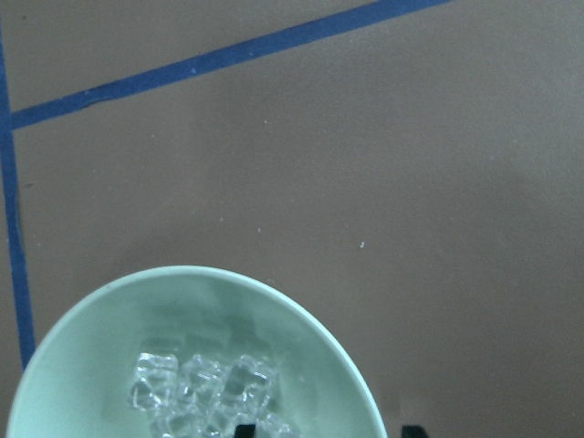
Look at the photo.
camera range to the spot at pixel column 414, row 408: 18.0 centimeters
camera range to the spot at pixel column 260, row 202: 20.1 centimeters
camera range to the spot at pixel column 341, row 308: 18.9 centimeters
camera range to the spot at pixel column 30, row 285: 22.1 centimeters
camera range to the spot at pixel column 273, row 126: 20.2 centimeters
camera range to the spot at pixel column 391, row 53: 19.4 centimeters
